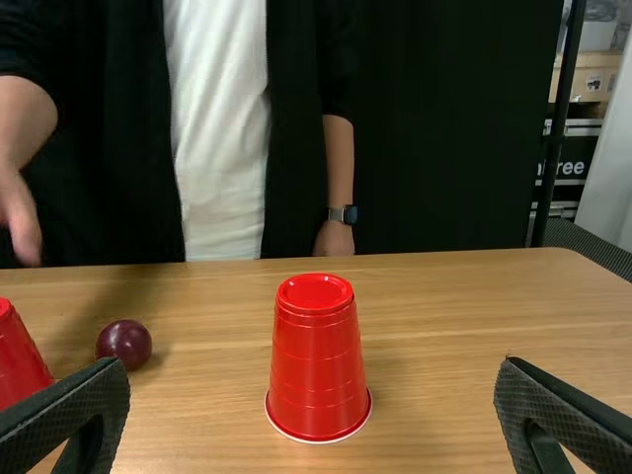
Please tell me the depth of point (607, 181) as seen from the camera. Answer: Approximately 1849 mm.
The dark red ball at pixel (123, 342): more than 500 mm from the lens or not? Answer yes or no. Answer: No
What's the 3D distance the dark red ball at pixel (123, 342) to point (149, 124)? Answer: Estimated: 367 mm.
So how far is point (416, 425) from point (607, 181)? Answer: Around 2096 mm, point to point.
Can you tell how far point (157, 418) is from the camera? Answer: Estimated at 336 mm.
